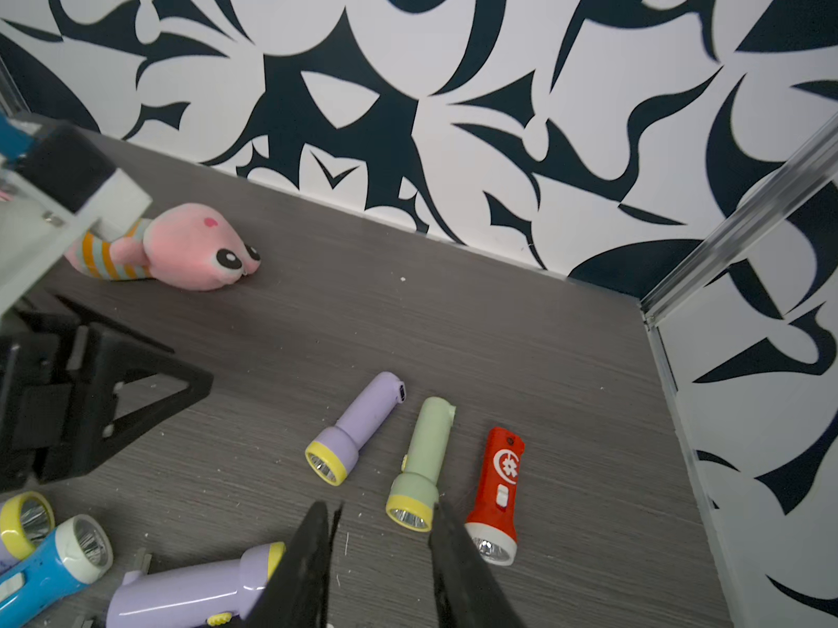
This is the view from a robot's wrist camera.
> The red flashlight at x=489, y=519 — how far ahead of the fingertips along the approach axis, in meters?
0.140m
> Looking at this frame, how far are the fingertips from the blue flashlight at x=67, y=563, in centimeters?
29.8cm
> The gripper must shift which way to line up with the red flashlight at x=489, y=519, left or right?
right
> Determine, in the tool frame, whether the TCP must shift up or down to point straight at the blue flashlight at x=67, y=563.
down
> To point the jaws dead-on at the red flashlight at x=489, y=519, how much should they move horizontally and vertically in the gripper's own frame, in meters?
right: 0.087m and down: 0.199m
